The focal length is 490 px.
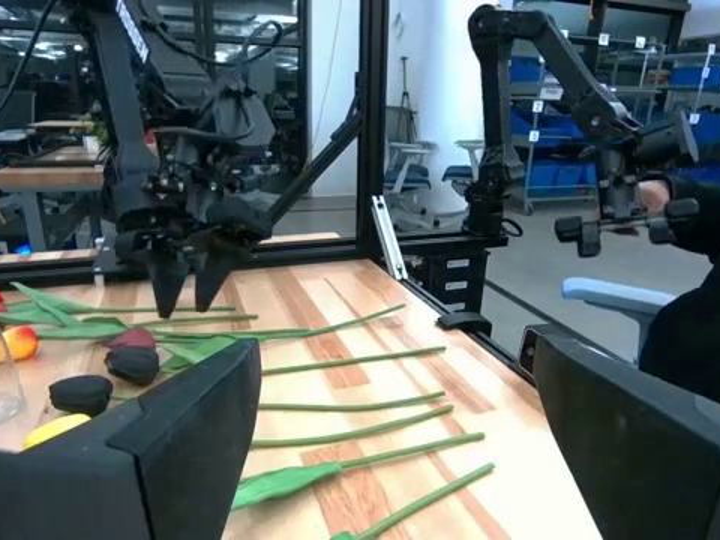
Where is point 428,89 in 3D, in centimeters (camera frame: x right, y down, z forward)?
(56.0, -148.6, 400.4)

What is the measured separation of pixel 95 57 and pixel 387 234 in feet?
1.568

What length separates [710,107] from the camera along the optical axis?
4703 millimetres

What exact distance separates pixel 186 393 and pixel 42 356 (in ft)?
1.848

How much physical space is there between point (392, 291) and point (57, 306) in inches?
18.22

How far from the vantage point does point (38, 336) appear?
568 mm

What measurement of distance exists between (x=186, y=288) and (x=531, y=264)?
10.137ft

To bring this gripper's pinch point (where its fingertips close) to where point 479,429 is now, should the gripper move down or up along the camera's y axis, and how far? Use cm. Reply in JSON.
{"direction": "down", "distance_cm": 11.8}

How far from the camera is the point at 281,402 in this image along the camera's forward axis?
455mm

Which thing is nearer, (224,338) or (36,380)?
(36,380)

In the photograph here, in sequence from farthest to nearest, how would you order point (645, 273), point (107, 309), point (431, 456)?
point (645, 273)
point (107, 309)
point (431, 456)

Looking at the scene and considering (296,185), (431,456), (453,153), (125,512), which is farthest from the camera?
(453,153)

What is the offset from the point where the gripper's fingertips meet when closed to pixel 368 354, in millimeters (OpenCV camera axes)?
(-1, 75, 438)

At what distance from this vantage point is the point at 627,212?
2.155ft

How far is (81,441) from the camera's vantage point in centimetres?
6.1

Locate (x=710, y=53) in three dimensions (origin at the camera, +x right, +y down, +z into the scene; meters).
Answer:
(3.332, -2.064, 4.600)

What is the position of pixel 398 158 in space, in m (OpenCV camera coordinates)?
(0.283, -0.829, 3.620)

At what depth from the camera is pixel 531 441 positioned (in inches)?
15.93

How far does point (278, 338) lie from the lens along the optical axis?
0.580m

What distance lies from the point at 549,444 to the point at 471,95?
12.720 feet

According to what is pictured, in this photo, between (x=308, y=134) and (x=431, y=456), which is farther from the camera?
(x=308, y=134)

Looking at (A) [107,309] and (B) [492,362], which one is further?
(A) [107,309]

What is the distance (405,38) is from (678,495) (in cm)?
449.5

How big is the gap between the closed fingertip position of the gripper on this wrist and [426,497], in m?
0.276

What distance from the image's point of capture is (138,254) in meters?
0.521

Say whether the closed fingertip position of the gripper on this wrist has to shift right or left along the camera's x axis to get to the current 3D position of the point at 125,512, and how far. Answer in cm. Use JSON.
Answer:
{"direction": "left", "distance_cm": 3.7}

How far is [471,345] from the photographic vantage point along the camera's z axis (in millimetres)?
571
